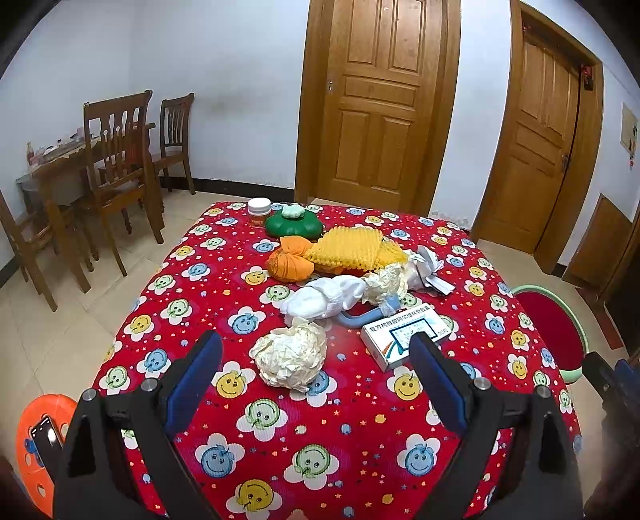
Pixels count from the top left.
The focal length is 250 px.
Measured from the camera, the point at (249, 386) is 19 cm away.
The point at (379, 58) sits 120 cm from the camera.
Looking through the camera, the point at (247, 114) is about 149 cm away.
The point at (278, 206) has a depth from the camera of 49 cm.
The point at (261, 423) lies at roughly 17 cm from the camera.
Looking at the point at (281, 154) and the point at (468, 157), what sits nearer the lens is the point at (468, 157).
